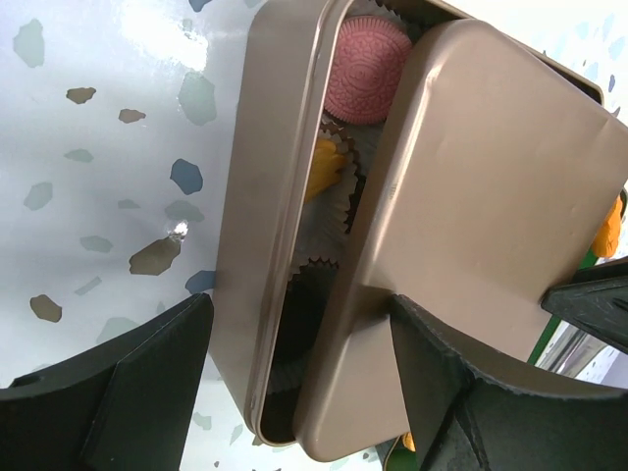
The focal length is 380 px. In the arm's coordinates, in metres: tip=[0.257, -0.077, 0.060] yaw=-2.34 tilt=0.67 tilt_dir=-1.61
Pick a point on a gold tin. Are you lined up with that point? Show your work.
Gold tin: at (270, 196)
Spot straight below the gripper: (248, 251)
Error right in the picture ≈ -0.008 m (measured parallel to the ground, though from here the point appears right of the landing spot)
Error up in the picture ≈ 0.043 m
Picture right, in the arm's axes = (cos(yaw), sin(yaw)) = (cos(-2.34), sin(-2.34)) = (-0.696, -0.718)
Picture up, in the arm's axes = (-sin(yaw), cos(yaw)) = (0.718, -0.696)
Move = error right × picture right + error up × picture up = -0.008 × (-0.696, -0.718) + 0.043 × (0.718, -0.696) = (0.036, -0.024) m
Goal = tip + move = (0.257, -0.077) + (0.036, -0.024) = (0.293, -0.101) m
Length of the move = √(0.036² + (-0.024)²) = 0.043 m
Lined up (within 0.02 m)? 0.043 ≥ 0.02, so no
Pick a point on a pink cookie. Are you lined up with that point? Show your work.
Pink cookie: at (365, 69)
Spot straight below the gripper: (248, 251)
Error right in the picture ≈ 0.044 m
Error up in the picture ≈ 0.083 m
Picture right, in the arm's axes = (cos(yaw), sin(yaw)) = (cos(-2.34), sin(-2.34)) = (-0.696, -0.718)
Picture up, in the arm's axes = (-sin(yaw), cos(yaw)) = (0.718, -0.696)
Move = error right × picture right + error up × picture up = 0.044 × (-0.696, -0.718) + 0.083 × (0.718, -0.696) = (0.029, -0.089) m
Goal = tip + move = (0.257, -0.077) + (0.029, -0.089) = (0.286, -0.166) m
Length of the move = √(0.029² + (-0.089)²) = 0.094 m
Lined up (within 0.02 m)? 0.094 ≥ 0.02, so no
